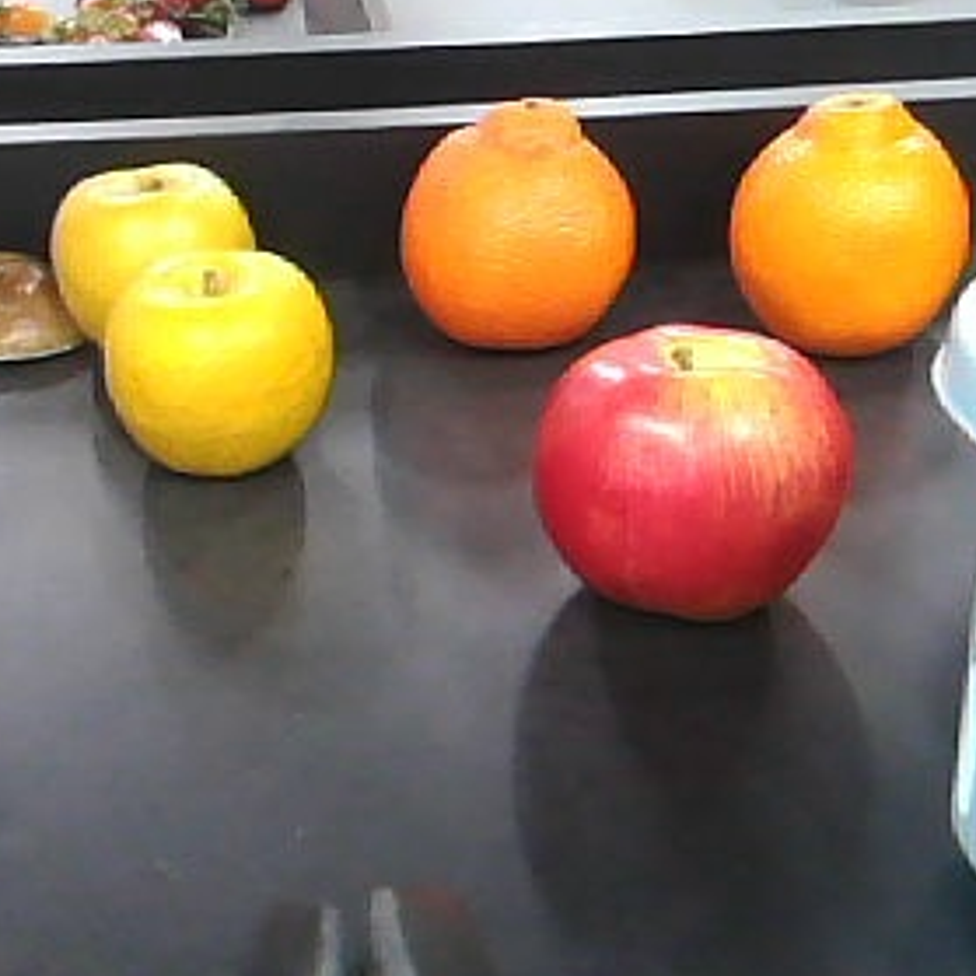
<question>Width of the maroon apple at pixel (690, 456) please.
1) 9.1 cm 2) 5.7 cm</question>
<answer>1)</answer>
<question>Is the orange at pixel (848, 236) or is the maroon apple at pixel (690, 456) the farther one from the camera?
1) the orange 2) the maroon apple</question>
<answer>1)</answer>
